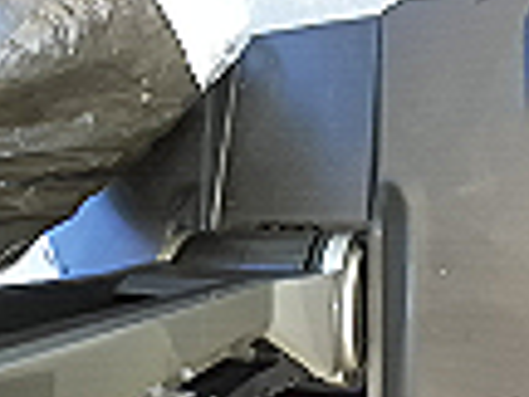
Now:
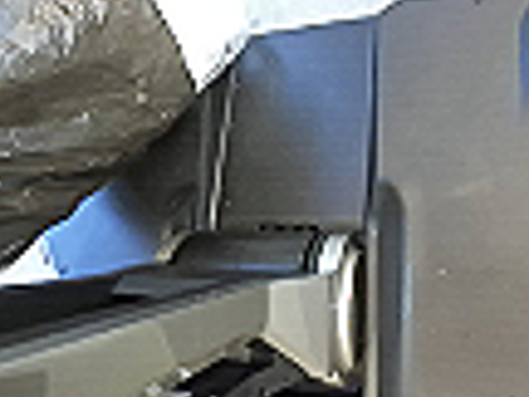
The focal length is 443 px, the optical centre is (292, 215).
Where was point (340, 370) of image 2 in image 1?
[344, 369]
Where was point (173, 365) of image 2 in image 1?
[178, 365]
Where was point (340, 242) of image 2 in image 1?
[344, 241]
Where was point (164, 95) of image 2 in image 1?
[167, 95]
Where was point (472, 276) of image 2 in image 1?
[476, 276]
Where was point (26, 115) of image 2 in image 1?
[30, 115]
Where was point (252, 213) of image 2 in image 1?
[254, 213]
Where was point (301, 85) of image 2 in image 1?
[303, 85]
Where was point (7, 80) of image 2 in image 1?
[10, 80]
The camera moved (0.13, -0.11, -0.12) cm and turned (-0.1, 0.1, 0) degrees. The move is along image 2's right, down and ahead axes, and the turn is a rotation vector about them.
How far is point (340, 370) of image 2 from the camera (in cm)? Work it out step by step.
Match in image 1: (344, 369)
Lens distortion: small
With the camera's turn undone = (344, 369) rotated by (0.1, -0.1, 0) degrees = (343, 368)
Disparity in x = 343 − 340 = 3 px, too small to triangulate
Estimated depth ≈ 33.8 cm
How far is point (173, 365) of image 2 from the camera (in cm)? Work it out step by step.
Match in image 1: (178, 365)
Lens distortion: small
With the camera's turn undone = (178, 365) rotated by (0.1, -0.1, 0) degrees = (177, 364)
Disparity in x = 177 − 173 = 4 px, too small to triangulate
Estimated depth ≈ 18.1 cm
